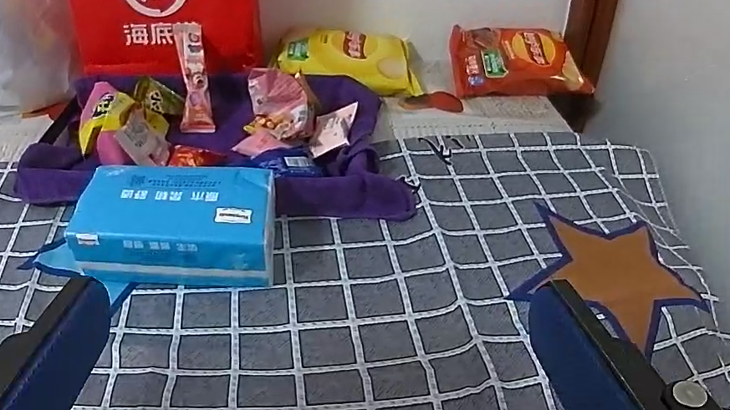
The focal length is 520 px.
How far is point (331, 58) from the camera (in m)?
0.630
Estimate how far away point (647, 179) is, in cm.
51.3
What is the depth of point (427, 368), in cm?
31.5
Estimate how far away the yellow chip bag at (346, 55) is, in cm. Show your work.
Actual size: about 17.4 cm
Edge pixels: (283, 39), (417, 73)
Size in the image = sqrt((417 - 283)^2 + (73 - 39)^2) = 138 px
Depth = focal length * actual size / size in the image = 520 * 17.4 / 138 = 65.6 cm
